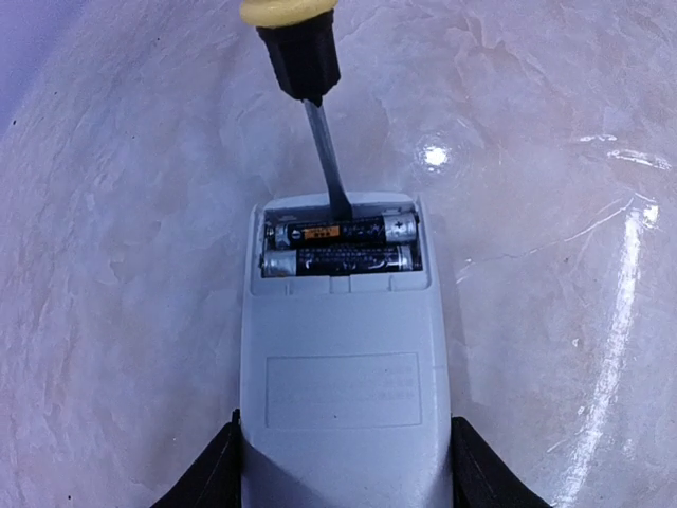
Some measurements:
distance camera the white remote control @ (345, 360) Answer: 9.0 cm
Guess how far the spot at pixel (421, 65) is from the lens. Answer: 14.9 cm
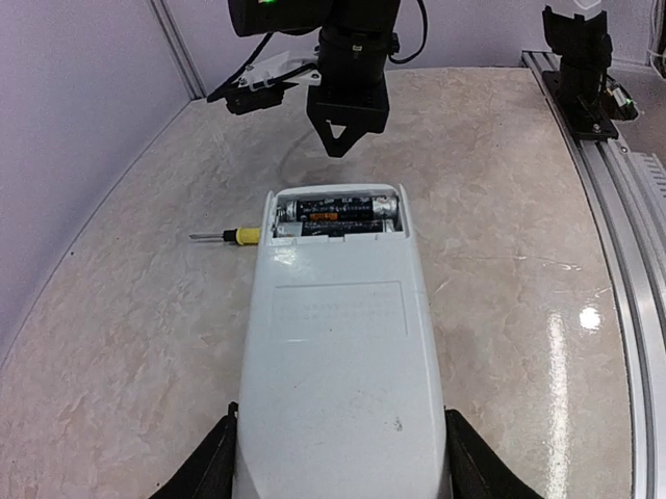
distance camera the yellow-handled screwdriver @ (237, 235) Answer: 37.5 cm
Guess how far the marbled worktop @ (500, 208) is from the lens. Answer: 33.8 cm
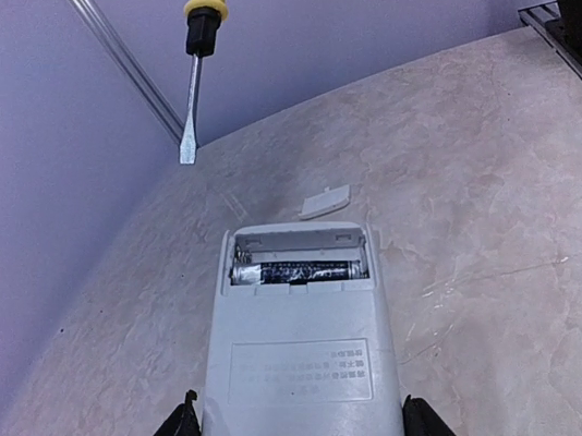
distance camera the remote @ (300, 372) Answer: 9.7 cm
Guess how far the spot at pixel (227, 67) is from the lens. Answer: 72.2 cm
